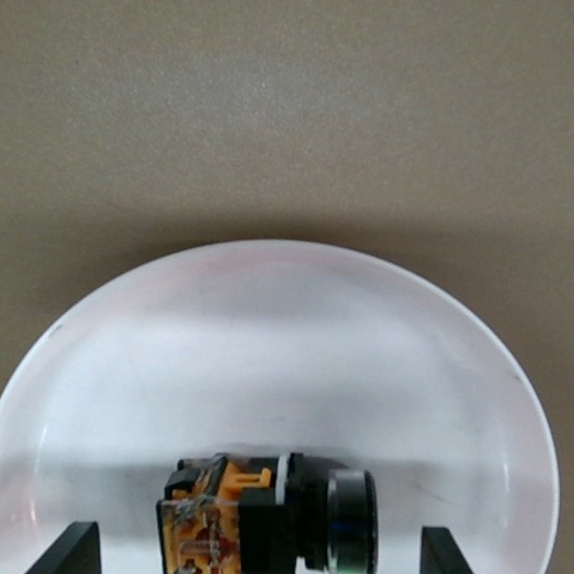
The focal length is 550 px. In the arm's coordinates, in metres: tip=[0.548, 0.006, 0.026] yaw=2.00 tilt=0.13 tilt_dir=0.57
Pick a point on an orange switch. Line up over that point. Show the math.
Orange switch: pixel (265, 518)
Going straight down, the gripper lands at: (265, 539)
Error right in the image ≈ 0.001 m
Error up in the image ≈ 0.006 m
Image right, in the arm's axes = (cos(yaw), sin(yaw)) = (cos(2.00), sin(2.00)) = (-0.416, 0.909)
Image up, in the arm's axes = (-sin(yaw), cos(yaw)) = (-0.909, -0.416)
Move = error right · image right + error up · image up = 0.001 · (-0.416, 0.909) + 0.006 · (-0.909, -0.416) = (-0.006, -0.002) m
Target = tip + move = (0.548, 0.006) + (-0.006, -0.002) = (0.542, 0.004) m
Length of the move = √((-0.006)² + (-0.002)²) = 0.006 m
Lined up before the move (within 0.02 m)? 0.006 < 0.02, so yes
